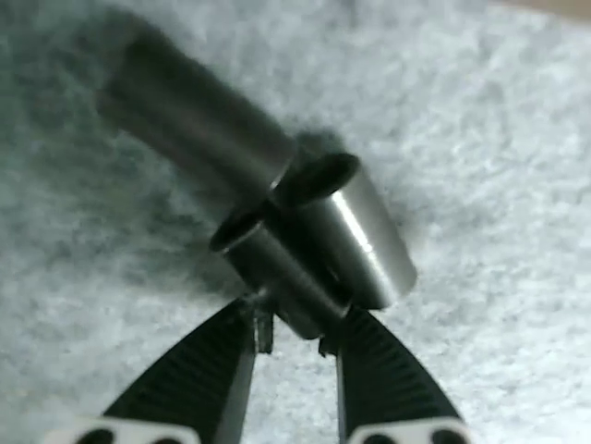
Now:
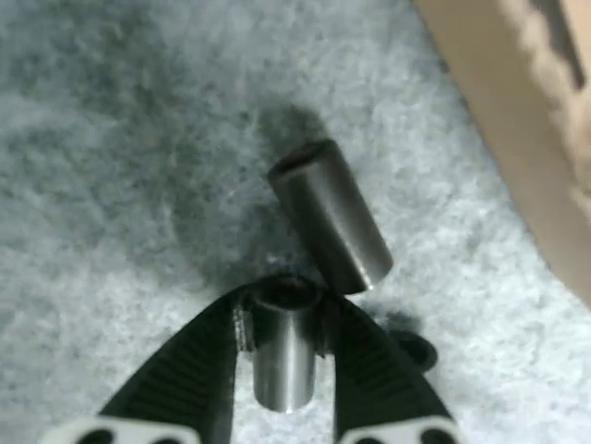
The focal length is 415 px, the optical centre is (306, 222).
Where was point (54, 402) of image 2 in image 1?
[17, 379]
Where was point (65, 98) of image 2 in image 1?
out of view
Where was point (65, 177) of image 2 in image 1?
out of view
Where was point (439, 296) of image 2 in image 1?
[369, 122]
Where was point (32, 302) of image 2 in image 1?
out of view
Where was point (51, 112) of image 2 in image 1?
out of view
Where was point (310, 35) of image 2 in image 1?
out of view
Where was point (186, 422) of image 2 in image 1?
on the gripper
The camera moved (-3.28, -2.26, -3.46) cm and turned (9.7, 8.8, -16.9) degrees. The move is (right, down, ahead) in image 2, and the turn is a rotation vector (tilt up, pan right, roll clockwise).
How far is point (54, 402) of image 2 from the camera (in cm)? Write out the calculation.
Match in image 1: (17, 379)
Lens distortion: small
Corrected for the turn = (17, 379) rotated by (-9.7, -8.8, 16.9) degrees = (-171, 370)
Shift in x = -171 − 54 = -225 px
Pixels from centre = -171 − 306 = -477 px
Depth = (focal length × move right − pixels from centre × move ahead) ÷ shift = (415 × (-3.28) − (-477) × (-3.46)) ÷ (-225) = (-1361.2 − 1650.42) ÷ (-225) = -3011.62 ÷ (-225) = 13.4 cm
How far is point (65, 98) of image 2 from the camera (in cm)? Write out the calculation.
Match in image 1: out of view, so can't triangulate
Estimated depth ≈ 9.2 cm
